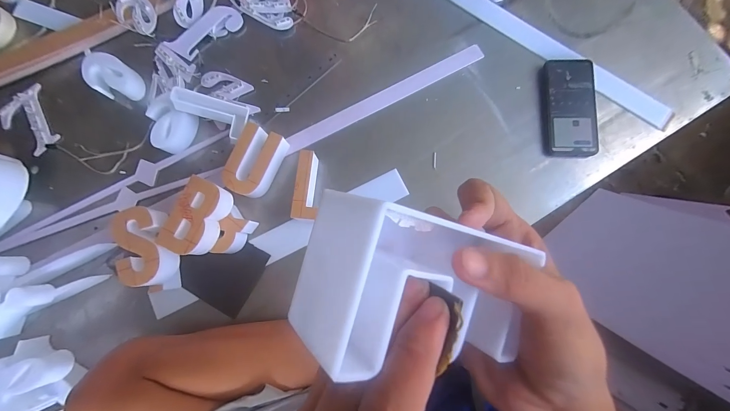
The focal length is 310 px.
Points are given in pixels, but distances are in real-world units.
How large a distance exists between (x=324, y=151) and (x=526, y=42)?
40.8 centimetres

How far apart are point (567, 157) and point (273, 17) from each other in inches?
22.56

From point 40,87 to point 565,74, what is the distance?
95.4 centimetres

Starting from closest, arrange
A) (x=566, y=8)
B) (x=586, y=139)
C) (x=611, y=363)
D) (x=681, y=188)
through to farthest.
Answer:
(x=586, y=139), (x=566, y=8), (x=611, y=363), (x=681, y=188)

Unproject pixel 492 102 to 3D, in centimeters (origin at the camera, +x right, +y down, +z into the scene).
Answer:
(22.3, -18.1, 53.9)

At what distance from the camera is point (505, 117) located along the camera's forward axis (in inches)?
21.04

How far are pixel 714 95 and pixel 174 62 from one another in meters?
0.953

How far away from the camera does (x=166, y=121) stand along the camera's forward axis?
1.683 feet

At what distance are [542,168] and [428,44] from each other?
0.298 metres

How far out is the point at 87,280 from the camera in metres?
0.490

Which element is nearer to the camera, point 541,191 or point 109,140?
point 541,191

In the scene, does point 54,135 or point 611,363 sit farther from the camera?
point 611,363

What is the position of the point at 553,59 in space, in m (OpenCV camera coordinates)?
(0.323, -0.250, 0.526)

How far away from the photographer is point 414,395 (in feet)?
0.331

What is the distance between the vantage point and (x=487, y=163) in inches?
20.84

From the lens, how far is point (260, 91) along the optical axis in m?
0.554

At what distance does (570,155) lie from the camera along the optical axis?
19.92 inches

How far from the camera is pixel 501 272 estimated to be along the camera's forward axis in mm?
119

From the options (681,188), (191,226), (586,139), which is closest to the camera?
(191,226)

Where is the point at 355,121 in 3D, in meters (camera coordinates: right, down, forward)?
(-0.016, -0.148, 0.540)

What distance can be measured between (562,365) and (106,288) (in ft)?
2.107

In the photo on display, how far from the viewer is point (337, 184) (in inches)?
21.22

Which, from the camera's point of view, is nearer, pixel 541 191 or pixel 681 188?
pixel 541 191
